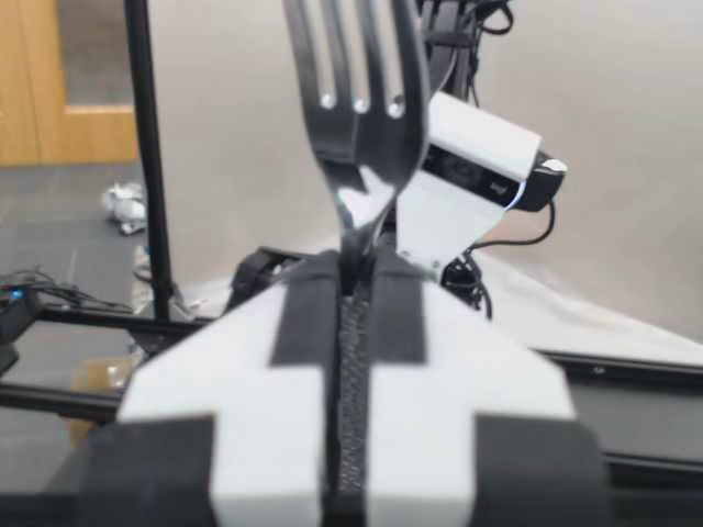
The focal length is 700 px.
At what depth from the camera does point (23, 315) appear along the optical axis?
0.830 m

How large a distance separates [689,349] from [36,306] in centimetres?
79.7

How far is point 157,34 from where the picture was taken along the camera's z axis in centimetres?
70.8

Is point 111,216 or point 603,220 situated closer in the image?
point 603,220

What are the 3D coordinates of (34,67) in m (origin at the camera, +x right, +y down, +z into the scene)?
(-1.564, -1.032, 3.493)

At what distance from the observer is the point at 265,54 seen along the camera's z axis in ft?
2.502

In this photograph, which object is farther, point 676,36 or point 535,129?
point 535,129

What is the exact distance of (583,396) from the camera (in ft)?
2.500

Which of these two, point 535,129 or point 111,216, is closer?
point 535,129

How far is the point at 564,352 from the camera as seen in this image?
810 mm

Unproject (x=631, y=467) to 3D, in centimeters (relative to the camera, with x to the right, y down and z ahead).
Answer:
(26.0, 17.8, 64.2)

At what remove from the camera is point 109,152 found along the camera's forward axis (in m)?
3.769

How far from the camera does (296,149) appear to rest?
833 millimetres

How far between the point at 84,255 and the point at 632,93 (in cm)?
245.9

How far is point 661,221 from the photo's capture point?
0.846 m

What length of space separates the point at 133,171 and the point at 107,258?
1.068 meters

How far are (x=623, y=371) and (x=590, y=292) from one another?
175mm

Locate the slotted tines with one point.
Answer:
[357, 99]
